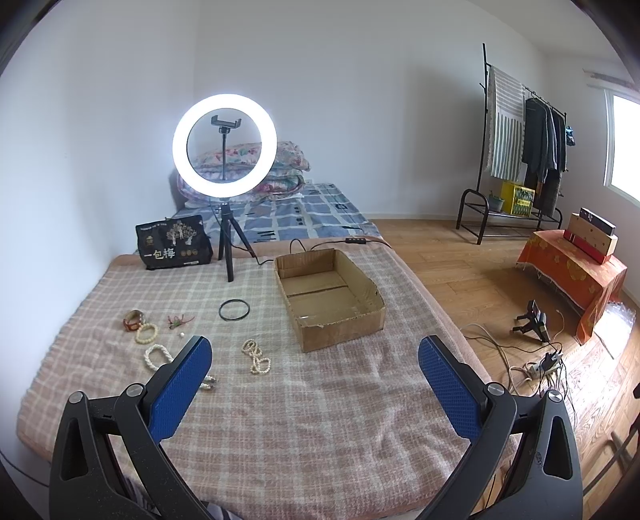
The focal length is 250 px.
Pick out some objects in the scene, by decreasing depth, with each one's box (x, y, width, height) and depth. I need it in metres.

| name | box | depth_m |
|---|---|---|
| yellow box | [501, 181, 34, 36] | 1.519 |
| black snack bag | [136, 215, 77, 55] | 0.636 |
| cardboard box | [274, 249, 112, 103] | 0.532 |
| ring light | [172, 94, 105, 104] | 0.483 |
| brown bracelet | [122, 310, 24, 22] | 0.455 |

